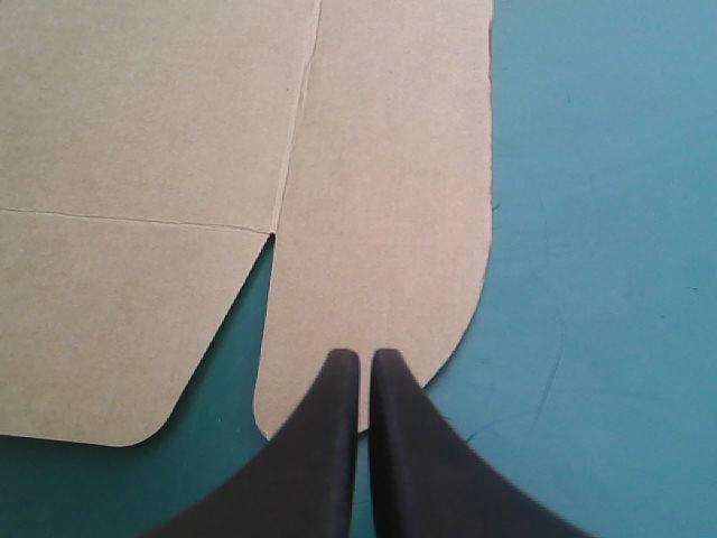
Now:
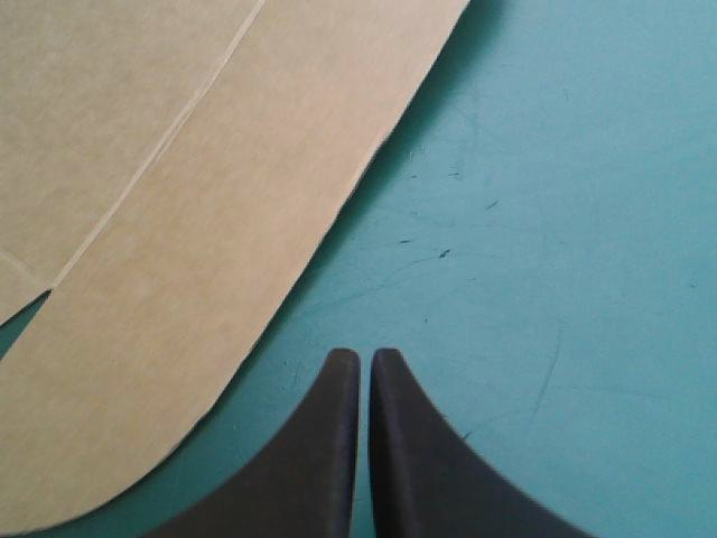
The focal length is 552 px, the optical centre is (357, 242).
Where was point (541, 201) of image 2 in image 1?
[544, 203]
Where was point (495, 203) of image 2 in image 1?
[498, 205]
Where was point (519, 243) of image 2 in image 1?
[522, 246]
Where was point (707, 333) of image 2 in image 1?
[708, 335]
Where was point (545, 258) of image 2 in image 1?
[547, 260]
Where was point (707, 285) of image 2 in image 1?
[708, 287]
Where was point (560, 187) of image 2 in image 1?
[562, 190]
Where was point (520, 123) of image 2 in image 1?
[522, 126]
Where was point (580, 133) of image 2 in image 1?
[582, 136]
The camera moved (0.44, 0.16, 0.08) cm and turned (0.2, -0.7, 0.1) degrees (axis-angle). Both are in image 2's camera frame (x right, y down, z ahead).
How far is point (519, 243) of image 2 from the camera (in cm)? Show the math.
In image 1: (522, 246)
Lens distortion: small
Without the rotation = (522, 246) rotated by (-0.2, 0.7, -0.1) degrees = (529, 248)
Shift in x = 529 − 519 = 10 px
Pixels from centre = 529 − 357 = 172 px
Depth = (focal length × move right − pixels from centre × move ahead) ÷ shift = (552 × 0.44 − 172 × 0.08) ÷ 10 = (242.88 − 13.76) ÷ 10 = 229.12 ÷ 10 = 22.9 cm
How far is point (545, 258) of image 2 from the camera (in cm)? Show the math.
In image 1: (547, 260)
Lens distortion: small
Without the rotation = (547, 260) rotated by (-0.2, 0.7, -0.1) degrees = (555, 262)
Shift in x = 555 − 545 = 10 px
Pixels from centre = 555 − 357 = 198 px
Depth = (focal length × move right − pixels from centre × move ahead) ÷ shift = (552 × 0.44 − 198 × 0.08) ÷ 10 = (242.88 − 15.84) ÷ 10 = 227.04 ÷ 10 = 22.7 cm
